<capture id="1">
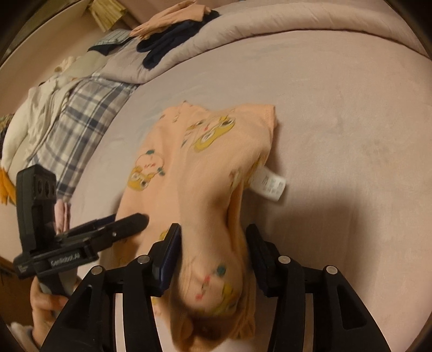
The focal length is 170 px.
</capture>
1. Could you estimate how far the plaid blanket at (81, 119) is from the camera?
46.3 centimetres
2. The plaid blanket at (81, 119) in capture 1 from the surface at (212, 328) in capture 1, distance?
74.1 centimetres
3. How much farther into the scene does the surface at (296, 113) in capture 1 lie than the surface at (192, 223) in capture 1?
6.4 centimetres
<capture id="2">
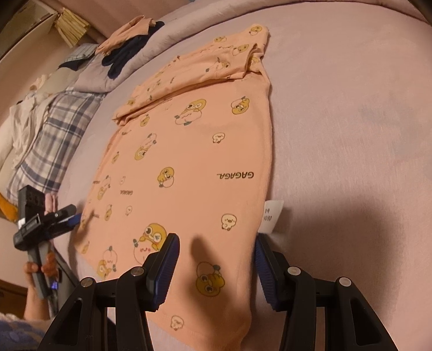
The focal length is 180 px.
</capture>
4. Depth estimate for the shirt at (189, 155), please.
17.0 centimetres
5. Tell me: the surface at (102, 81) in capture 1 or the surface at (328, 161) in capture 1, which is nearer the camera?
The surface at (328, 161) in capture 1
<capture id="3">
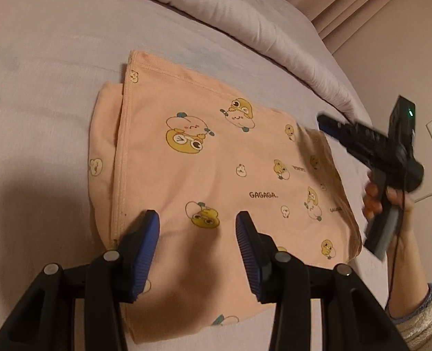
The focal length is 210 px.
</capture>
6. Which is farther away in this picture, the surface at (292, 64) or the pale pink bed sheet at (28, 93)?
The surface at (292, 64)
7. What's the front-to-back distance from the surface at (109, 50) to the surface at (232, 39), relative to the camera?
17.6 centimetres
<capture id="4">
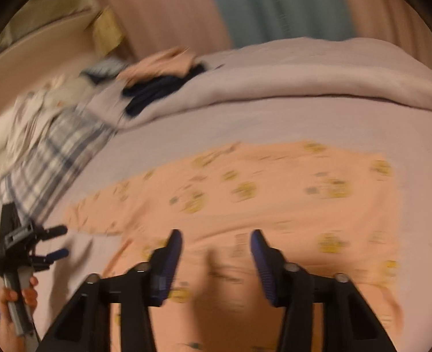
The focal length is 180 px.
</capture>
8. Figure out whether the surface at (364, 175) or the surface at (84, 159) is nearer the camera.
The surface at (364, 175)
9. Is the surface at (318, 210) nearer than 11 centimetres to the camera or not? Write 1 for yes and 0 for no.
0
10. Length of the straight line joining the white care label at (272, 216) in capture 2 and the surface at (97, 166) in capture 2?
39.0 centimetres
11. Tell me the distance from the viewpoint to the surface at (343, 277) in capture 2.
5.8 centimetres
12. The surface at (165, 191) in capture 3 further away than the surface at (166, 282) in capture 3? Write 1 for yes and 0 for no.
1
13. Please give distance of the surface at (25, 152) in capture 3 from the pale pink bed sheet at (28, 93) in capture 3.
5.4 centimetres
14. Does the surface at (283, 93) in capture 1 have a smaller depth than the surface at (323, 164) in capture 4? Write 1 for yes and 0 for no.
1
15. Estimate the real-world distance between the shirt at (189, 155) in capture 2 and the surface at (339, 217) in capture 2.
13.6 centimetres
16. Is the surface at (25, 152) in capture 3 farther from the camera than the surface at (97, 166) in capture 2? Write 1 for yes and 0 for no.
0
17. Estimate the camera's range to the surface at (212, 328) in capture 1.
6.8 centimetres
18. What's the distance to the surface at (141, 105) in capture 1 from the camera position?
43.4 centimetres
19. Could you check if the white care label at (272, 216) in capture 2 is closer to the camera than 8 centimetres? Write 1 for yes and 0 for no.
0
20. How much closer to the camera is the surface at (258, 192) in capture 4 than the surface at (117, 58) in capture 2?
36.5 centimetres
